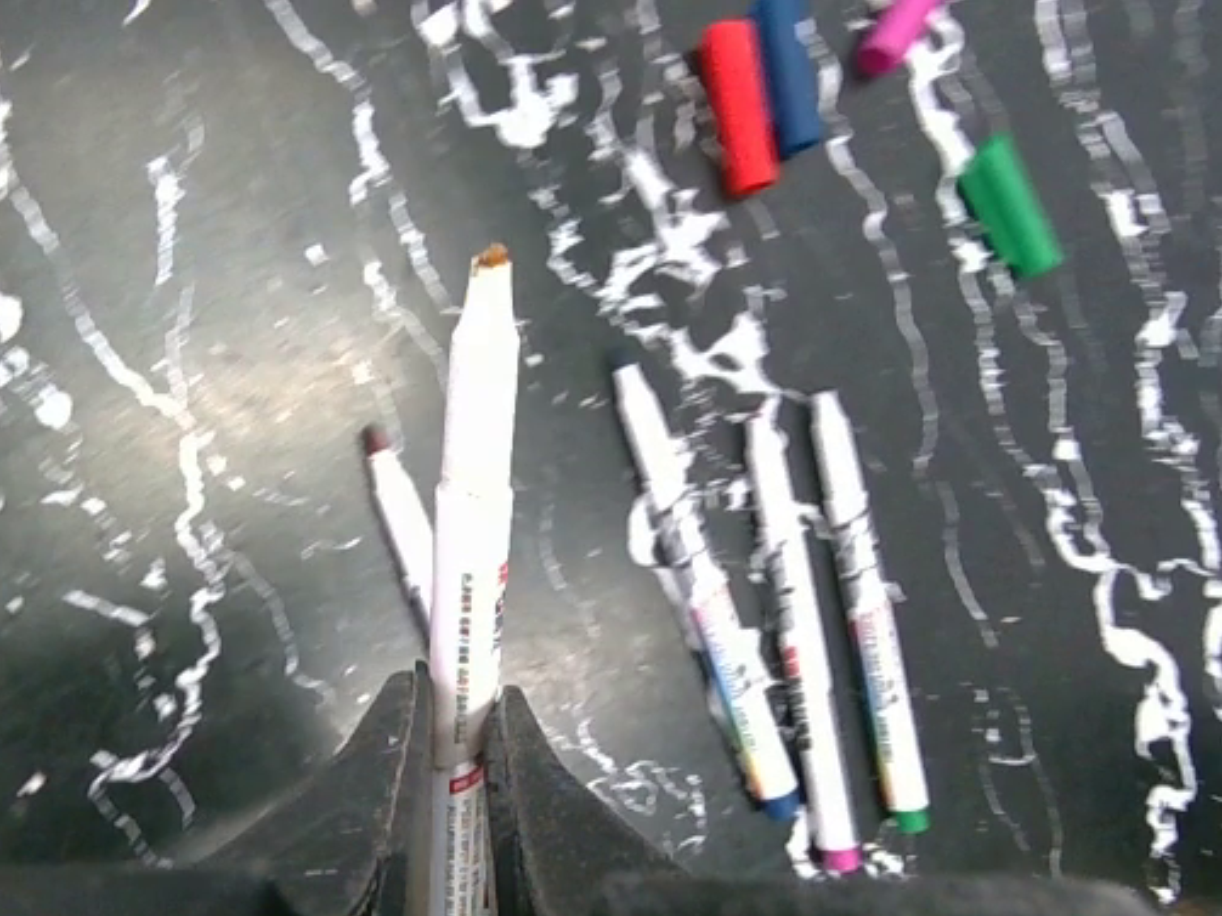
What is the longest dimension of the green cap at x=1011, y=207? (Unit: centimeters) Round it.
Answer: The maximum extent of the green cap at x=1011, y=207 is roughly 4 cm.
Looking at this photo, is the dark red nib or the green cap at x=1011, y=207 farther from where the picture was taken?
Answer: Between the green cap at x=1011, y=207 and the dark red nib, the one that lies farther from the camera is the green cap.
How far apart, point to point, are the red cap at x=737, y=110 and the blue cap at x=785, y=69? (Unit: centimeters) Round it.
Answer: Going straight from the red cap at x=737, y=110 to the blue cap at x=785, y=69 covers 2 cm.
